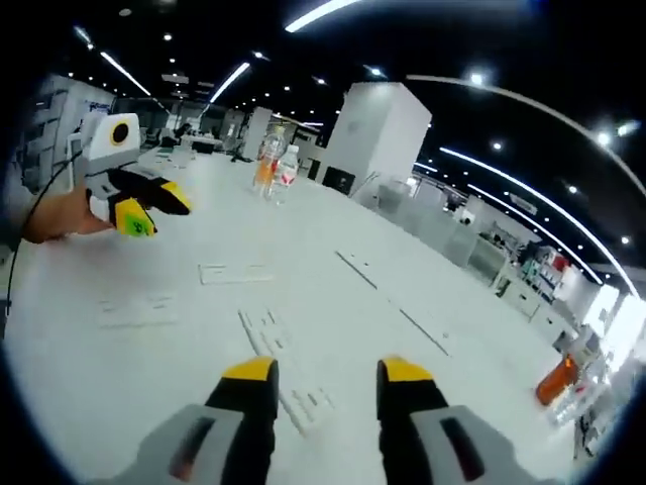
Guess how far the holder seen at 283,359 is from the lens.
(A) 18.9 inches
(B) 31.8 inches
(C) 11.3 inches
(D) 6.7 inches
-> (D) 6.7 inches
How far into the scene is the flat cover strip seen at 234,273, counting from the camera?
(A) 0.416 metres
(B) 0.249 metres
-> (B) 0.249 metres
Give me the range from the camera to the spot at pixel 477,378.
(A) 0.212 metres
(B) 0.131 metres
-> (A) 0.212 metres
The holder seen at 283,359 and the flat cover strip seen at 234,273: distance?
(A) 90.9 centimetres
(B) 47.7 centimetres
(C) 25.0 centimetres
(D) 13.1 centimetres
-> (D) 13.1 centimetres
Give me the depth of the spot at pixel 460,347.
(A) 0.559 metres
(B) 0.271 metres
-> (B) 0.271 metres
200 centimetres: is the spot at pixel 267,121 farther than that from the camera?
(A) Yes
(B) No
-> (A) Yes
